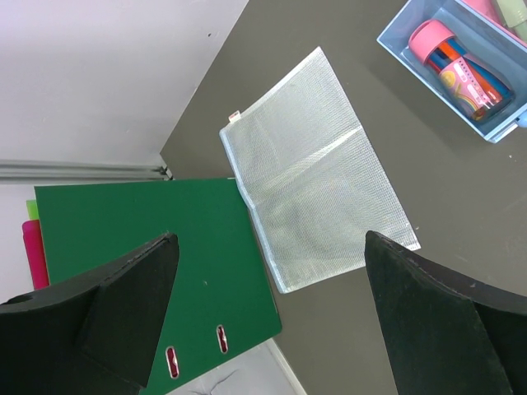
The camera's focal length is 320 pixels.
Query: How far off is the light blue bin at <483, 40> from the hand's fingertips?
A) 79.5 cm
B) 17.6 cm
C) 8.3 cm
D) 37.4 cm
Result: D
